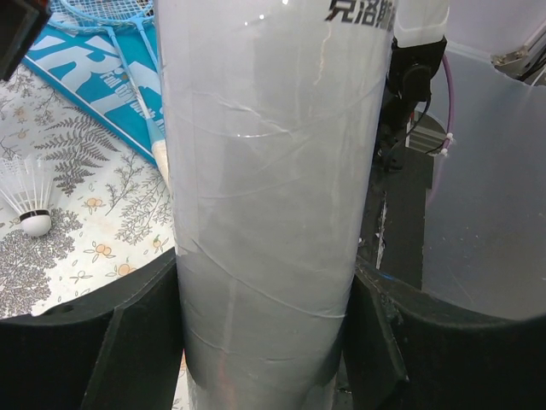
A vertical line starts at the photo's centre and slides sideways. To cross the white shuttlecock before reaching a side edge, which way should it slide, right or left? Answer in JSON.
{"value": "left"}
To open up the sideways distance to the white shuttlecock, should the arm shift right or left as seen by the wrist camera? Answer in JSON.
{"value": "right"}
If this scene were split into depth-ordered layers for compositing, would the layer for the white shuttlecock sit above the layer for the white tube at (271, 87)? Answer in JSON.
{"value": "no"}
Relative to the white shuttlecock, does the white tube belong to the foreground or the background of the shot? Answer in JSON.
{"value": "the foreground"}
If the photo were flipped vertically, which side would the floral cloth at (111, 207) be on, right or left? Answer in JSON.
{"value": "left"}
